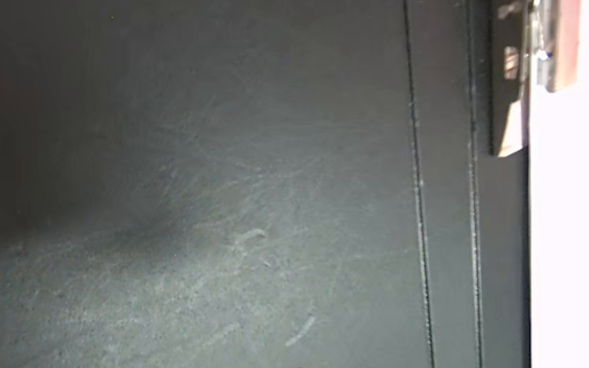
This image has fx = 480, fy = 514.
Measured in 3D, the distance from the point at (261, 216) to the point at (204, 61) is 0.04 m.
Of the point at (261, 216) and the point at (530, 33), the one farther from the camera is the point at (530, 33).
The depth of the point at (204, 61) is 0.12 m.
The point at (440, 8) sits 0.15 m from the camera.
